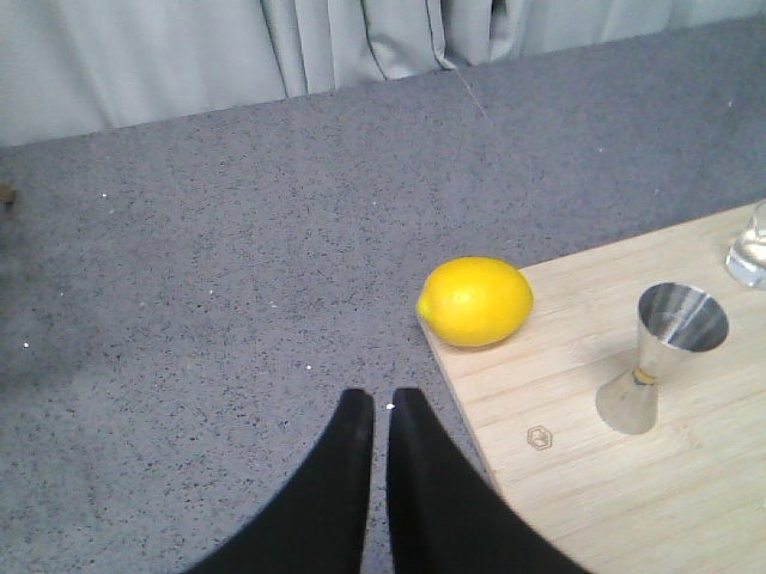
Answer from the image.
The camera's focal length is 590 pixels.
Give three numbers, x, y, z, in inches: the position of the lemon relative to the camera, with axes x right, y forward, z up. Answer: 2.5, 16.0, -1.1
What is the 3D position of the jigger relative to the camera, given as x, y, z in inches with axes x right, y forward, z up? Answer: 6.9, 13.8, -1.4
